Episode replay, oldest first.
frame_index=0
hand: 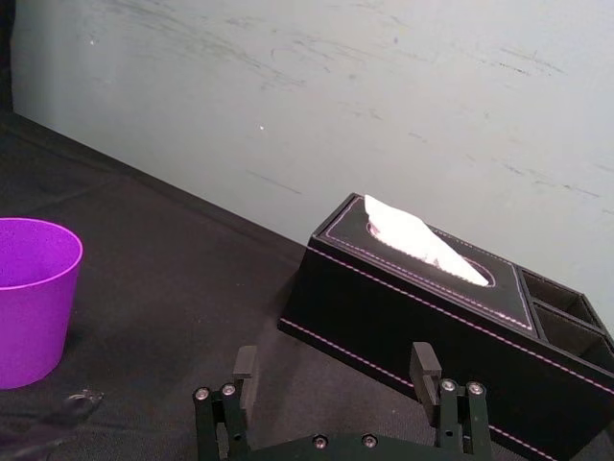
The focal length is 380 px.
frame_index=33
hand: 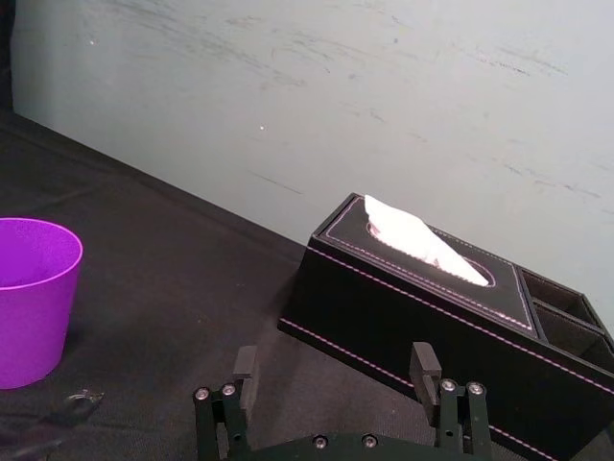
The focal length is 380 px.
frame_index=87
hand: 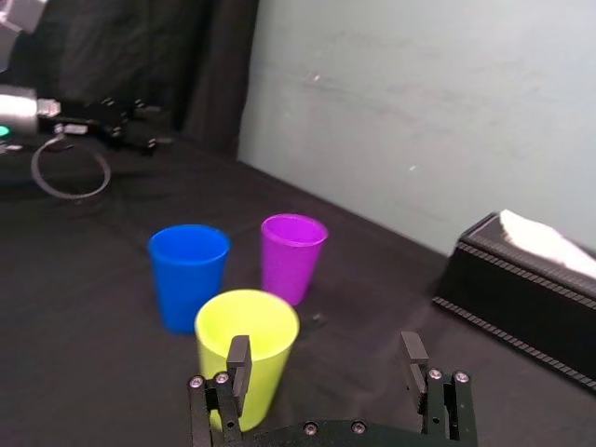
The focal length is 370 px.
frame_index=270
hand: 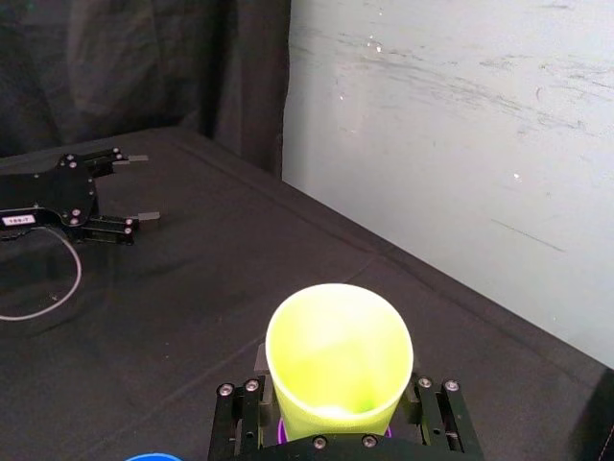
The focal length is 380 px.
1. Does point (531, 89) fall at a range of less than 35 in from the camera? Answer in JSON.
{"result": true}
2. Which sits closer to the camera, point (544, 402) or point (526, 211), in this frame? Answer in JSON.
{"result": "point (544, 402)"}
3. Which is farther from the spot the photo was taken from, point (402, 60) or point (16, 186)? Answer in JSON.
{"result": "point (402, 60)"}
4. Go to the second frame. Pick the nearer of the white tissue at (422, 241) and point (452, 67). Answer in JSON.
{"result": "white tissue at (422, 241)"}
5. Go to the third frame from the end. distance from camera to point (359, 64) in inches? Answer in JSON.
{"result_in": 23.5}
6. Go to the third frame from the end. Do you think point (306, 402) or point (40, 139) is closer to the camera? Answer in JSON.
{"result": "point (306, 402)"}
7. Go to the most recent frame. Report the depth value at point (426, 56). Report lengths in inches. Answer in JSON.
{"result_in": 25.3}
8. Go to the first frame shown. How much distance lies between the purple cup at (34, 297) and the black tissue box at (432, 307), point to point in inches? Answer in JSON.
{"result_in": 9.2}
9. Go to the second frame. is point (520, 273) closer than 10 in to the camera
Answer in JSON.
{"result": false}
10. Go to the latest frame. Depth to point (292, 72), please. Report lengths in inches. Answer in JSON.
{"result_in": 35.5}
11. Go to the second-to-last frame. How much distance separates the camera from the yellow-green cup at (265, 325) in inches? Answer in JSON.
{"result_in": 10.5}
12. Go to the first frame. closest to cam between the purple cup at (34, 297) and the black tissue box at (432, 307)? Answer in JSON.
{"result": "purple cup"}
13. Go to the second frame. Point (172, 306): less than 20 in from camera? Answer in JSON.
{"result": true}
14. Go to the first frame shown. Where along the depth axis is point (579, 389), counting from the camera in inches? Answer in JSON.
{"result_in": 9.8}
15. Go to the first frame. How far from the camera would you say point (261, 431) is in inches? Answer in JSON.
{"result_in": 9.4}
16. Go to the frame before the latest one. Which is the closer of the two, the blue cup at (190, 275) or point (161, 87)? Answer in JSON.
{"result": "blue cup at (190, 275)"}
